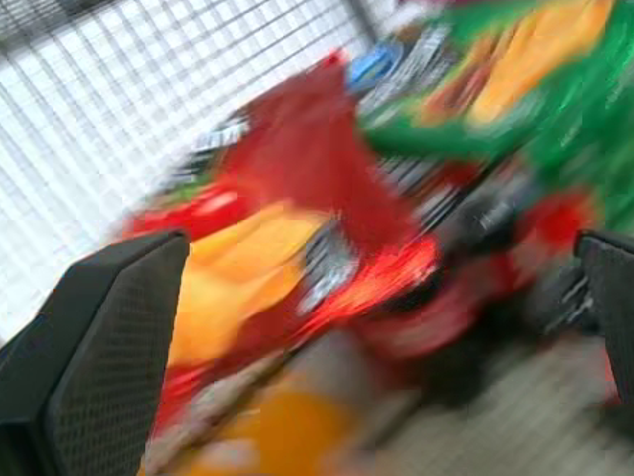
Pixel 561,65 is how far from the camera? 21.6 cm.
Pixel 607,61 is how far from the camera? 20.6 cm.
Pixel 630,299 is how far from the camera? 9.1 cm.
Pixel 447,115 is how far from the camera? 22.8 cm.
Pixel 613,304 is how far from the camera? 9.8 cm.
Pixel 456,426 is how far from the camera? 38.7 cm.
